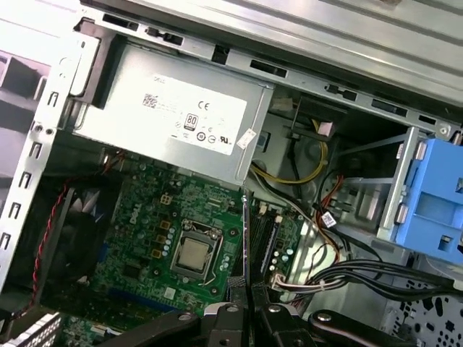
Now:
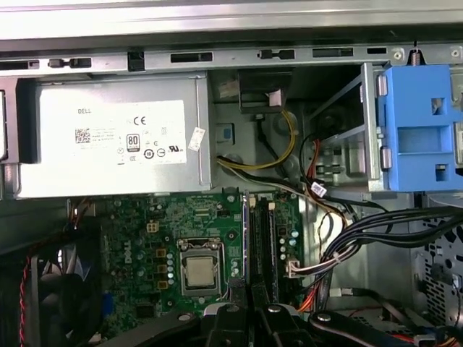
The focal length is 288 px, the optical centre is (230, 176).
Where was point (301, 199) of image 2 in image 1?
[306, 223]
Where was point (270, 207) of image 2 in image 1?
[277, 220]
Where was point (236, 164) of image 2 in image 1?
[261, 171]
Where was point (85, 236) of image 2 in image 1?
[109, 186]
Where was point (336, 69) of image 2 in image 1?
[385, 122]
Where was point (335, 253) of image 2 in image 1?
[322, 280]
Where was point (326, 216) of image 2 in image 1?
[323, 246]
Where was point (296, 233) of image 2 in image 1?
[291, 252]
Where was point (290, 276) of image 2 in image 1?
[272, 287]
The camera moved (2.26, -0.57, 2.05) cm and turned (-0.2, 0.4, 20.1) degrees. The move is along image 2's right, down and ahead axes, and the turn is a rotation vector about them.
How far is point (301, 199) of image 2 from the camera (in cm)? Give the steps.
Same point in image 1: (306, 223)
Lens distortion: small
With the camera's turn undone = (306, 223) rotated by (0.2, -0.4, -20.1) degrees = (315, 193)
Parallax in x = 315 - 301 = 14 px
Pixels from centre = 315 - 230 = 85 px
Depth = (focal length * move right - pixels from centre * move ahead) / parallax = (288 * 2.26 - 85 * 2.05) / 14 = (650.88 - 174.25) / 14 = 476.63 / 14 = 34.0 cm
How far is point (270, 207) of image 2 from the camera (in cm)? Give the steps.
Same point in image 1: (277, 220)
Lens distortion: small
With the camera's turn undone = (277, 220) rotated by (0.2, -0.4, -20.1) degrees = (287, 200)
Parallax in x = 287 - 270 = 17 px
Pixels from centre = 287 - 230 = 57 px
Depth = (focal length * move right - pixels from centre * move ahead) / parallax = (288 * 2.26 - 57 * 2.05) / 17 = (650.88 - 116.85) / 17 = 534.03 / 17 = 31.4 cm
